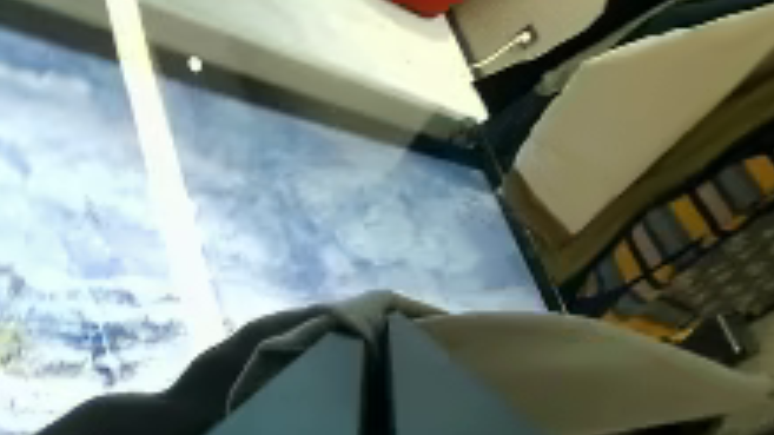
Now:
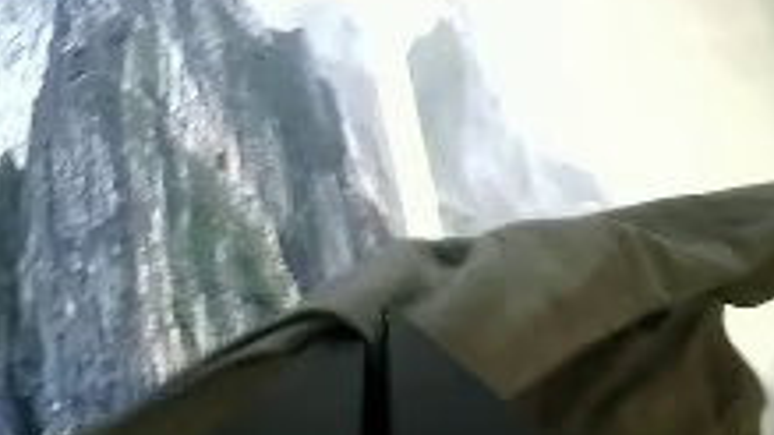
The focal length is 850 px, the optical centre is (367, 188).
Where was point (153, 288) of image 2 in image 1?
out of view
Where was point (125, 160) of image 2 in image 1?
out of view
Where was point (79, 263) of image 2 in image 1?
out of view
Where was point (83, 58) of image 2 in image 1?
out of view
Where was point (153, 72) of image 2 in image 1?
out of view
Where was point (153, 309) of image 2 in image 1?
out of view
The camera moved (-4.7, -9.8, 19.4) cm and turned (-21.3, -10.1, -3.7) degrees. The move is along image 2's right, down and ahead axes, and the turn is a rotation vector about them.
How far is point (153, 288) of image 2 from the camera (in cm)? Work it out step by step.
Match in image 1: out of view, so can't triangulate
Depth by eye ≈ 42.2 cm
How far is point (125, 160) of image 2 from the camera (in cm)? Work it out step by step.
Match in image 1: out of view, so can't triangulate
Depth by eye ≈ 42.6 cm
